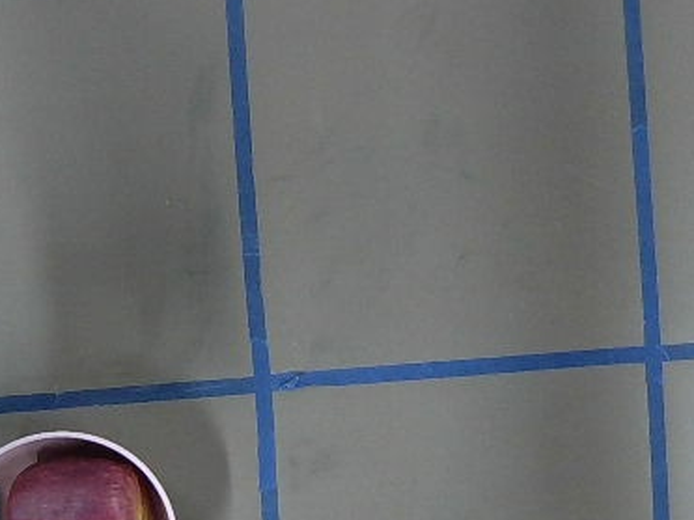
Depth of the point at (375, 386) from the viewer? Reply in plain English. Roughly 505 mm from the viewpoint.
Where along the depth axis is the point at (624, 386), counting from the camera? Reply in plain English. 524 mm.
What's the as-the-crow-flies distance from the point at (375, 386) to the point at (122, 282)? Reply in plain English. Looks like 159 mm.
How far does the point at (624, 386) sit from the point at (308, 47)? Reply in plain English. ~273 mm
